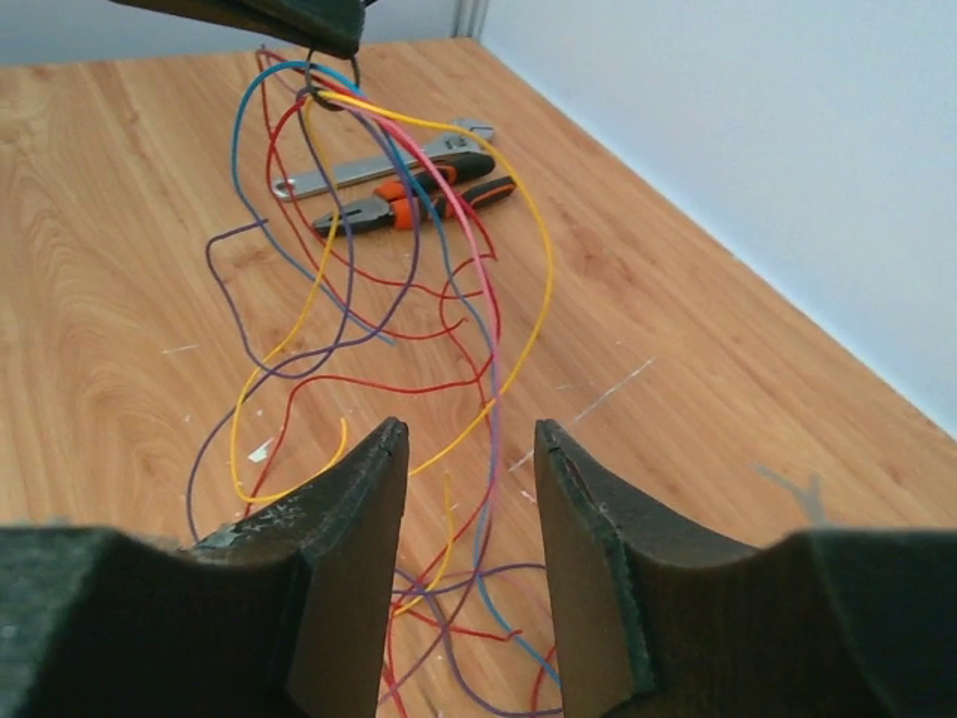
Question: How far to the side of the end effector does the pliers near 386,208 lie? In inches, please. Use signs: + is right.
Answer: -2.6

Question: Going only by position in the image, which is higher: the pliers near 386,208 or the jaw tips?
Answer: the pliers near 386,208

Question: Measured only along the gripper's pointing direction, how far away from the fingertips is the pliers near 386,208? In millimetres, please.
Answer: 322

